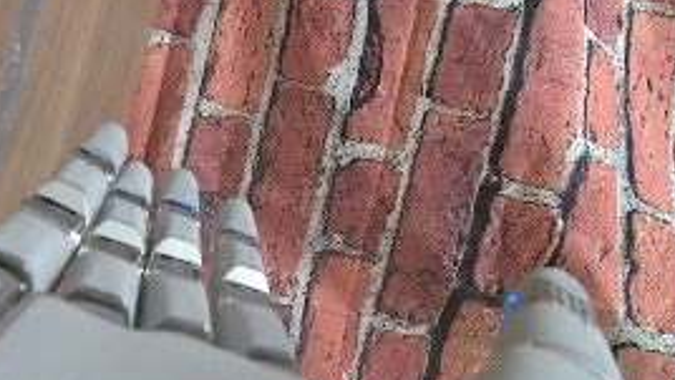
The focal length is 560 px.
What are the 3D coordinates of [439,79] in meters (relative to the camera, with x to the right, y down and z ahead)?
(0.083, -0.089, 0.517)

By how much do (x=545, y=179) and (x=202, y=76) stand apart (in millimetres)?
316

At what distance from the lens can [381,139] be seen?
0.52 metres

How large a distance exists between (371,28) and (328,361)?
29.0 cm

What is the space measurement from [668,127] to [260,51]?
39.6 centimetres

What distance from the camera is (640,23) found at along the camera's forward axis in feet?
1.99

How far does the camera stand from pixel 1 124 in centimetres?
22.2

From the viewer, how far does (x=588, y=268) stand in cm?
53.0

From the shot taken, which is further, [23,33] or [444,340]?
[444,340]

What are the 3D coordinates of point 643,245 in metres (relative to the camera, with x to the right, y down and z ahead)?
(0.260, 0.046, 0.552)

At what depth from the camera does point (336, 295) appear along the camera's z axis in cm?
54.8

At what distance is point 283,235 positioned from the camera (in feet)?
1.75

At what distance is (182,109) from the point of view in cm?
51.3

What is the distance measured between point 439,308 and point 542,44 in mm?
233

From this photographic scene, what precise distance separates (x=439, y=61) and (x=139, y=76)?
0.869ft

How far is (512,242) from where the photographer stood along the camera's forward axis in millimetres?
531

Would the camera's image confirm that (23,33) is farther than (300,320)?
No

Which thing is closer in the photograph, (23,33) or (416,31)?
(23,33)

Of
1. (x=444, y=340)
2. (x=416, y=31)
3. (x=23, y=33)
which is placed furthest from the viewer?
(x=444, y=340)

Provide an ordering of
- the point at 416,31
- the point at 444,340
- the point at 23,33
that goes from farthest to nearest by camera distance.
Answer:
the point at 444,340 > the point at 416,31 > the point at 23,33

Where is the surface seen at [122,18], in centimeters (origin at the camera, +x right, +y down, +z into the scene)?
(-15.6, -11.4, 38.1)

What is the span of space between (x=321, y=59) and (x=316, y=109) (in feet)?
0.14

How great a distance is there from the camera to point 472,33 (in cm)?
51.6
